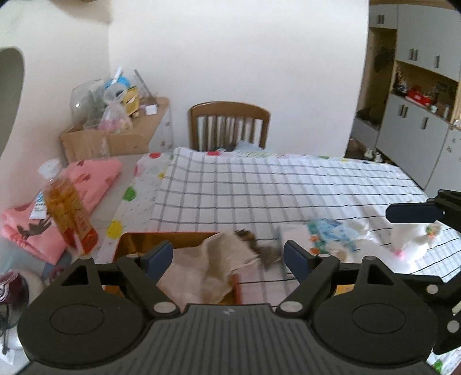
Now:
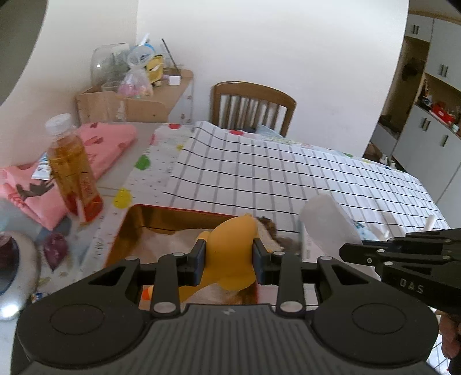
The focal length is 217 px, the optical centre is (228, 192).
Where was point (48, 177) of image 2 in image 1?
[45, 216]
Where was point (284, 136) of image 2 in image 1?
[263, 147]
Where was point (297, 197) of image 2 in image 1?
[274, 206]
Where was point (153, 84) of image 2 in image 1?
[131, 115]
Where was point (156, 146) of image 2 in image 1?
[140, 177]
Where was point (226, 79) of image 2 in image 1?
[201, 101]
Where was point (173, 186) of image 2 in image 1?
[159, 212]
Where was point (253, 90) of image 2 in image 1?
[228, 108]
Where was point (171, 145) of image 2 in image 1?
[153, 174]
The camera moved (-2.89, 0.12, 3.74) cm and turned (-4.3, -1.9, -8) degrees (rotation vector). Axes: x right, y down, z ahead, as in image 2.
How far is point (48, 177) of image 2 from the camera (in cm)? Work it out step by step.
Same point in image 1: (45, 216)
Lens distortion: too large to triangulate
Estimated depth ≈ 37.6 cm
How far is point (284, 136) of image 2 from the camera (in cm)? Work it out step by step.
Same point in image 1: (263, 147)
Lens distortion: small
Corrected for the turn = (263, 147) rotated by (4.3, 1.9, 8) degrees = (278, 135)
Parallax in x = 278 − 284 = -6 px, too small to triangulate
Estimated depth ≈ 115.5 cm
